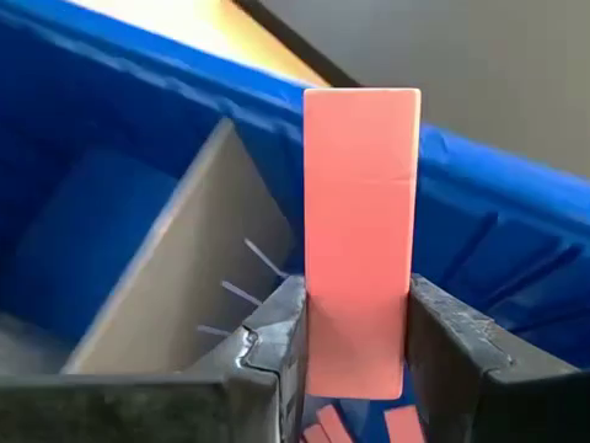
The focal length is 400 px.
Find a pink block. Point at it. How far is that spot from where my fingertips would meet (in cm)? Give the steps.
Where the fingertips would meet: pixel (356, 290), depth: about 10.9 cm
Pink block: pixel (361, 234), depth: about 9.5 cm
Ahead = object depth - fingertip depth = 9.5 - 10.9 = -1.4 cm
Right of the fingertips: about 0.0 cm
Down from the fingertips: about -1.6 cm
Straight-line distance = sqrt(ahead^2 + right^2 + down^2) = sqrt((-1.4)^2 + 0.0^2 + (-1.6)^2) = 2.1 cm
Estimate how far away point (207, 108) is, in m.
0.196
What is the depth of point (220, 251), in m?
0.218
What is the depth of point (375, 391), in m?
0.102
